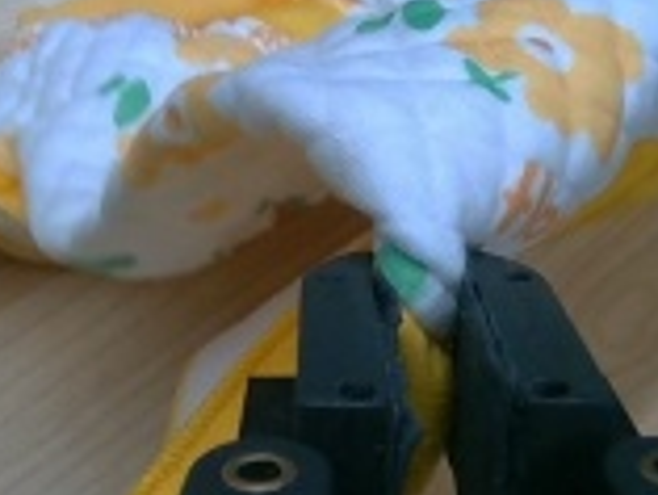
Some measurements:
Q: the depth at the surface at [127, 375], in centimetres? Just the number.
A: 20.9
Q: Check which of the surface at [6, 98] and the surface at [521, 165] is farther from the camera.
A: surface at [6, 98]
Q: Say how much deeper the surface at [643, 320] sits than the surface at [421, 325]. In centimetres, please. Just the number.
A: 13.6
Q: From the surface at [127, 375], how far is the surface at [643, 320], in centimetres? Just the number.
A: 13.1
